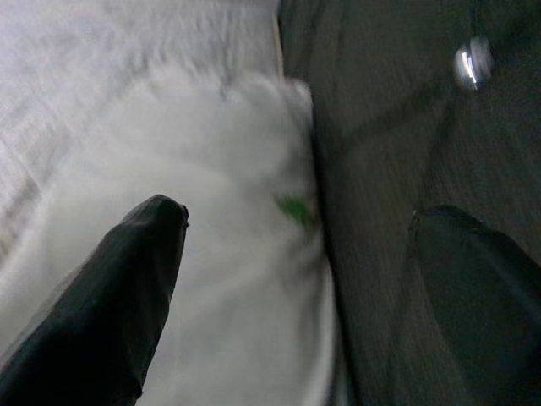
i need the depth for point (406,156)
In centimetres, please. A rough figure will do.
23 cm
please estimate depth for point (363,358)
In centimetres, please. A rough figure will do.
27 cm
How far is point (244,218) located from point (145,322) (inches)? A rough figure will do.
10 in
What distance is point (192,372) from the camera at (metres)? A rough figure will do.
0.24 m
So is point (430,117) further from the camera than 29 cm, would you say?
no
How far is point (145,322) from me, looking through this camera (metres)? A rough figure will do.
0.07 m
